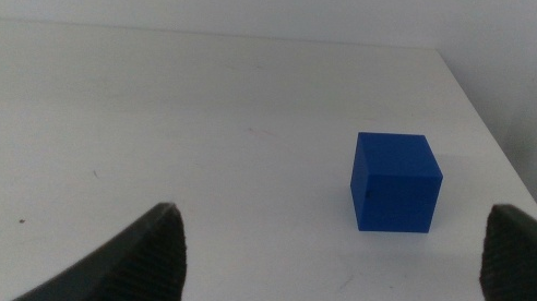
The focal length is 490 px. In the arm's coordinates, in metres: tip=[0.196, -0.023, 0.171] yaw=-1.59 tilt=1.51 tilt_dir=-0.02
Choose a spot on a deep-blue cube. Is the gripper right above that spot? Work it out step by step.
Deep-blue cube: pixel (396, 175)
Going straight down, the gripper lands: below the picture
Gap right in the picture ≈ 0.056 m
Gap up in the picture ≈ 0.180 m
Picture right, in the arm's axes = (cos(yaw), sin(yaw)) = (cos(-1.59), sin(-1.59)) = (-0.019, -1.000)
Picture up, in the arm's axes = (-sin(yaw), cos(yaw)) = (1.000, -0.019)
Move = gap right * picture right + gap up * picture up = 0.056 * (-0.019, -1.000) + 0.180 * (1.000, -0.019) = (0.179, -0.059) m
Goal = tip + move = (0.196, -0.023) + (0.179, -0.059) = (0.375, -0.082) m
Length of the move = sqrt(0.179^2 + (-0.059)^2) = 0.188 m
Lined up (within 0.02 m)? 0.188 >= 0.02, so no
